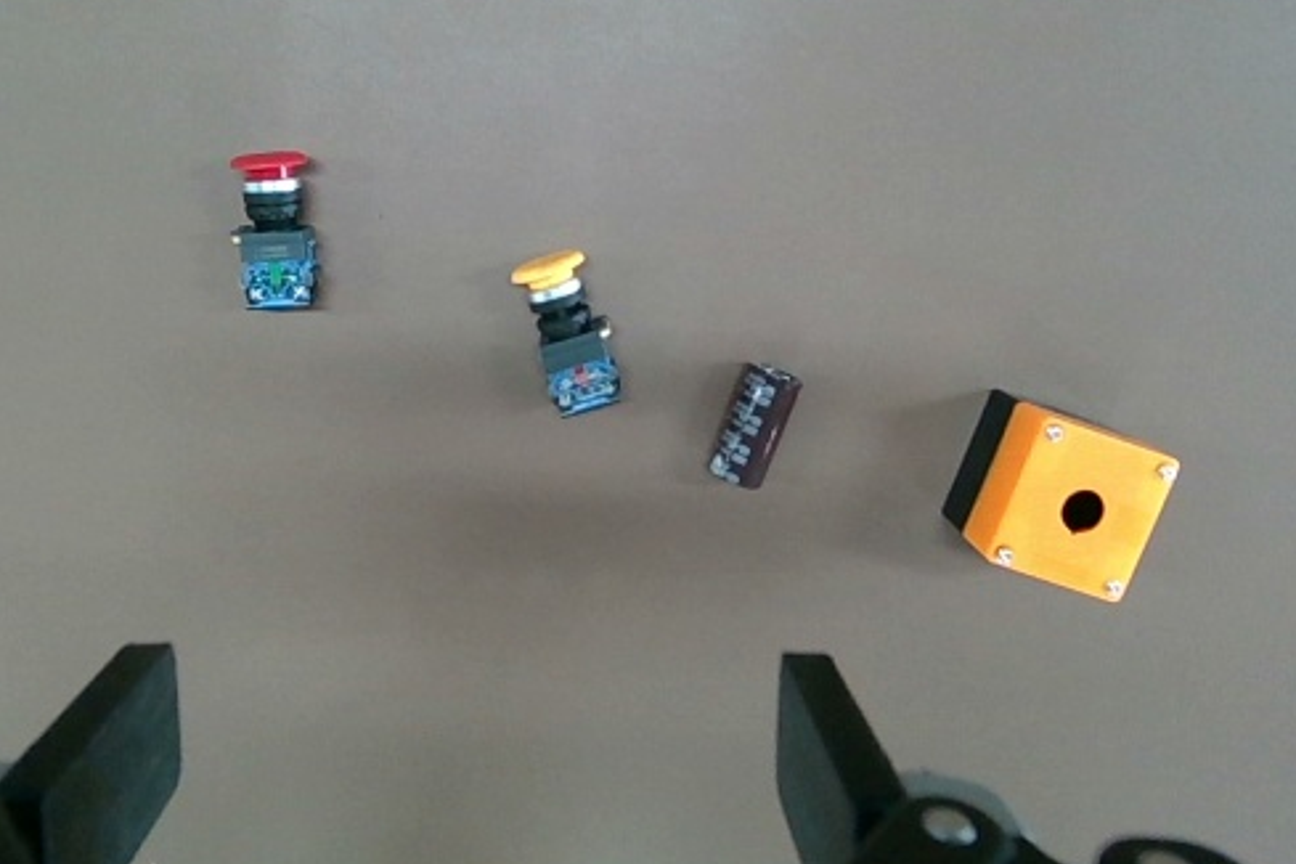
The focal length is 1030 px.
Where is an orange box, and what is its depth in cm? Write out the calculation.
Location: (1058, 496)
Endpoints: (1027, 573), (1087, 423)
Size in pixels = √((1087 − 1027)² + (573 − 423)²) = 162 px
Actual size ≈ 7.9 cm
Distance = focal length × actual size ÷ size in pixels = 1030 × 7.9 ÷ 162 = 50.2 cm
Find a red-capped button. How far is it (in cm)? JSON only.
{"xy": [279, 165], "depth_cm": 50.7}
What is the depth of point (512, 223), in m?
0.54
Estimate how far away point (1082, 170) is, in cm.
53.2
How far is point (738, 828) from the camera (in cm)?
59.4
